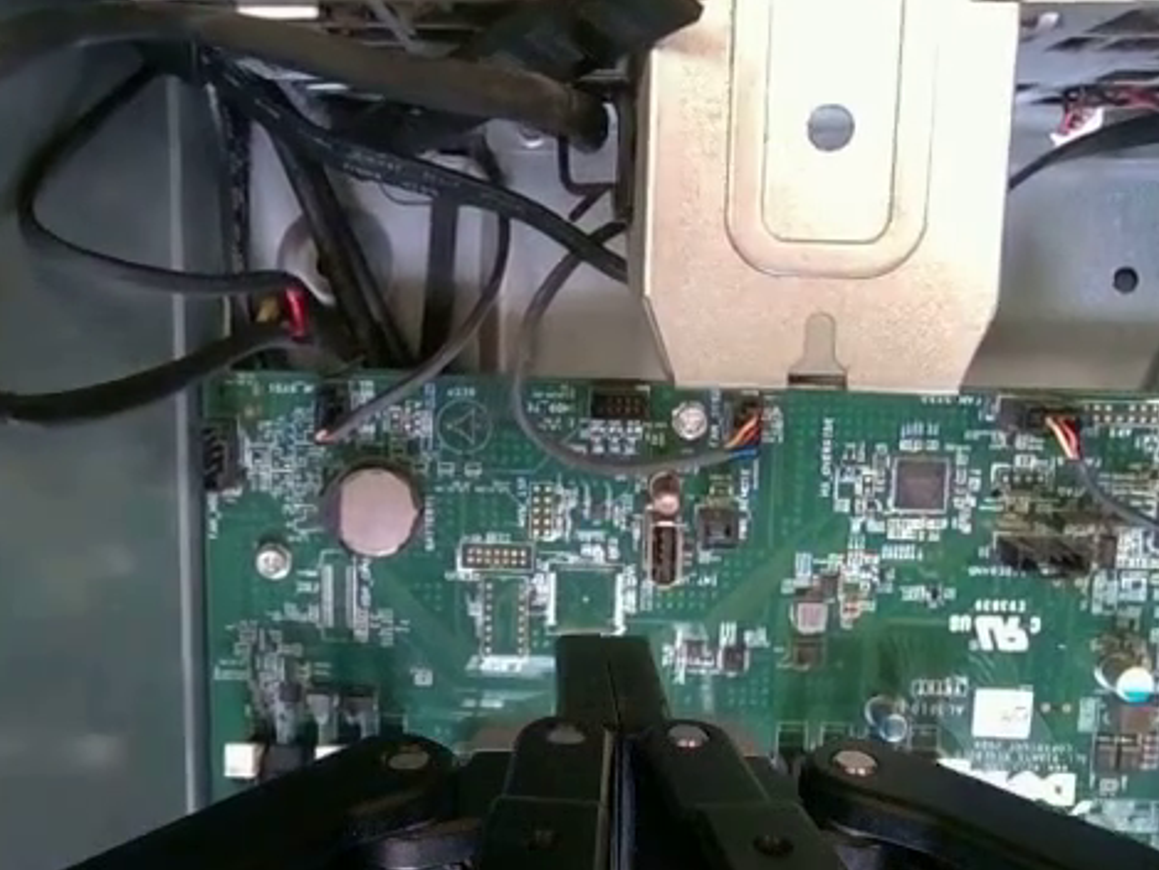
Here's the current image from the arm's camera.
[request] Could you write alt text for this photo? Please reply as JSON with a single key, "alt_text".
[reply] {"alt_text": "A black two-fingered gripper over a green circuit board inside a metal case, with dark cables and a beige metal plate above the board."}
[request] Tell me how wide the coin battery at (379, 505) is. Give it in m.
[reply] 0.023
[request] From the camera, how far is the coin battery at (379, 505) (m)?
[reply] 0.217
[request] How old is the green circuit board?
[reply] I can't tell the board's age from this photo.
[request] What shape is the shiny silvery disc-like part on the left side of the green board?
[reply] It is round, like a coin.
